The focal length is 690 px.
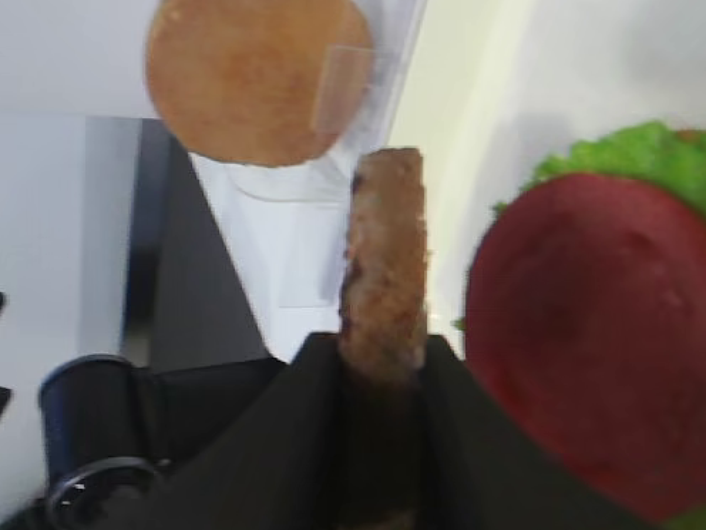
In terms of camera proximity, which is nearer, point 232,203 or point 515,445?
point 515,445

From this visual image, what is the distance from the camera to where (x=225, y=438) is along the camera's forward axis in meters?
0.09

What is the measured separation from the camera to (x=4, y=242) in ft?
4.66

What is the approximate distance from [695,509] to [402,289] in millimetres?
83

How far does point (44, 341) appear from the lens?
1.57 m

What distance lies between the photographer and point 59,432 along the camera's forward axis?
43.1 centimetres

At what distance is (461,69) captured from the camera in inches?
9.48

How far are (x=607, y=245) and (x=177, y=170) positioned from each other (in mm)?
678

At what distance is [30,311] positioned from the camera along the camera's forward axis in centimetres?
152.2

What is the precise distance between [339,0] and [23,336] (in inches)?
57.95

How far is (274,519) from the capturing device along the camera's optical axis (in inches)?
2.57

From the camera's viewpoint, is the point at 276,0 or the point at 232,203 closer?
the point at 276,0

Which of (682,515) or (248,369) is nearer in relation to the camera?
(682,515)

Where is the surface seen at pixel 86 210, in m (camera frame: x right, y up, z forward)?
(-0.509, 0.106, 1.356)

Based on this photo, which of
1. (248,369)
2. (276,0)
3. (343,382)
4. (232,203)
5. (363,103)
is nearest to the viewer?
(343,382)

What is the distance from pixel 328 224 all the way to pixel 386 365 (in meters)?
0.26

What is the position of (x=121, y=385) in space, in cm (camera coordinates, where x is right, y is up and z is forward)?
(-14.5, -7.5, 45.3)

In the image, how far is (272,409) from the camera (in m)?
0.09

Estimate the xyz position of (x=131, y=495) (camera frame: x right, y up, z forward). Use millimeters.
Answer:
(-129, -134, 423)

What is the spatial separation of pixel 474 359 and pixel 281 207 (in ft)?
0.89

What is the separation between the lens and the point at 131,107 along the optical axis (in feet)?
2.46

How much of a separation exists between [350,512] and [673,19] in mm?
139

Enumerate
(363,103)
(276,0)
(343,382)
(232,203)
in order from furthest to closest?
1. (232,203)
2. (363,103)
3. (276,0)
4. (343,382)
